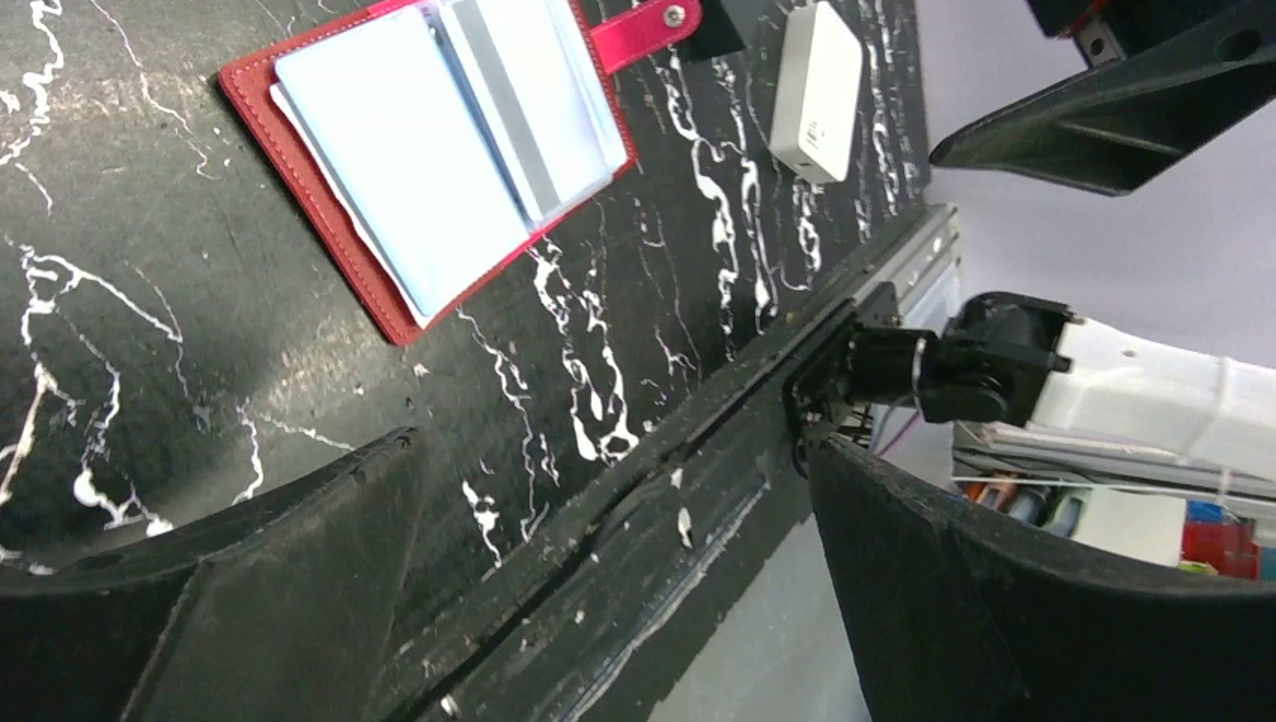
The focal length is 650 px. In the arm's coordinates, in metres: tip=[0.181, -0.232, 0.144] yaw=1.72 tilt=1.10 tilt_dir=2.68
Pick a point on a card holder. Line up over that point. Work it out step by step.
Card holder: pixel (635, 33)
Going straight down, the gripper lands at: (353, 400)
Offset right in the picture ≈ 0.130 m
Offset up in the picture ≈ 0.166 m
Picture right, in the arm's axes = (cos(yaw), sin(yaw)) = (cos(1.72), sin(1.72)) = (-0.149, 0.989)
Picture up, in the arm's axes = (-sin(yaw), cos(yaw)) = (-0.989, -0.149)
Move = offset right × picture right + offset up × picture up = 0.130 × (-0.149, 0.989) + 0.166 × (-0.989, -0.149) = (-0.184, 0.104) m
Target = tip + move = (0.181, -0.232) + (-0.184, 0.104) = (-0.003, -0.128) m
Length of the move = √((-0.184)² + 0.104²) = 0.211 m
Lined up already (within 0.02 m)? 0.211 ≥ 0.02, so no
